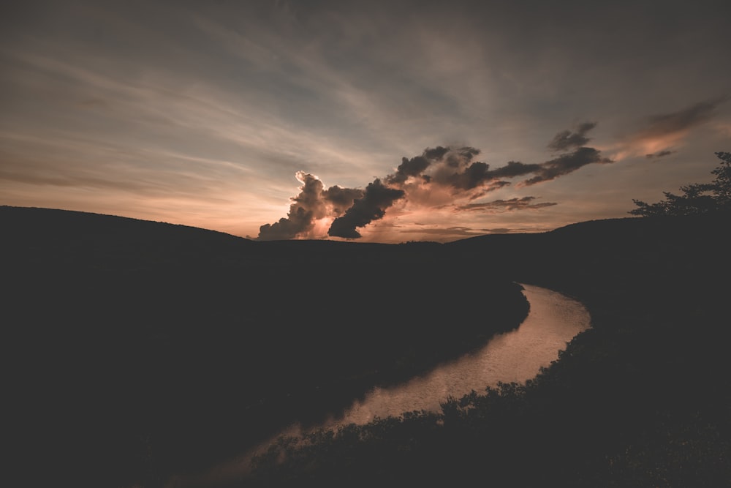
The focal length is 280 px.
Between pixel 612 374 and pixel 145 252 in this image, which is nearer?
pixel 612 374

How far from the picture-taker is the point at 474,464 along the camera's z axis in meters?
14.2

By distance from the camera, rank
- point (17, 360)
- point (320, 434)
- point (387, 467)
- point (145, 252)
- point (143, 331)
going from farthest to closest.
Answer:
point (145, 252)
point (143, 331)
point (17, 360)
point (320, 434)
point (387, 467)

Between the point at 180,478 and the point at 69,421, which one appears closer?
the point at 180,478

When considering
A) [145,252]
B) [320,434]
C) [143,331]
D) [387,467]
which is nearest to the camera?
[387,467]

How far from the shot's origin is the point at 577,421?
625 inches

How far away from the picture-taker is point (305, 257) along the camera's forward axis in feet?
261

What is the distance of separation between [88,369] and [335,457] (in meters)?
23.9

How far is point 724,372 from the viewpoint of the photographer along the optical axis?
17766 mm

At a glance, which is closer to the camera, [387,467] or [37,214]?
[387,467]

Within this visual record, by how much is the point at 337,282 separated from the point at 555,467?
4773cm

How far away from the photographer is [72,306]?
31516 millimetres

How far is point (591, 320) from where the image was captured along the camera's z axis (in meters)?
47.9

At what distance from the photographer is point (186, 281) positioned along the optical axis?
45.6 meters

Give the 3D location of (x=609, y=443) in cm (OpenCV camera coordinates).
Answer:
(1245, 1015, 1406)

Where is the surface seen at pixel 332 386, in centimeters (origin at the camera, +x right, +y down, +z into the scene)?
(-316, 1383, 2673)

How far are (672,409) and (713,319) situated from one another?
734 inches

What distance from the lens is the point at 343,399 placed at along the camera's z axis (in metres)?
24.6

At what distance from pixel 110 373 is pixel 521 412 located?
3344cm

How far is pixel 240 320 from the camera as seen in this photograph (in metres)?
36.2

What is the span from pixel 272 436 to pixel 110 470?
963cm

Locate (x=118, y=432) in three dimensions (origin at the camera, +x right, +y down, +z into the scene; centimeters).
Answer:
(-1802, 1373, 2012)

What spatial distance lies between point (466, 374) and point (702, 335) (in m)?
19.5
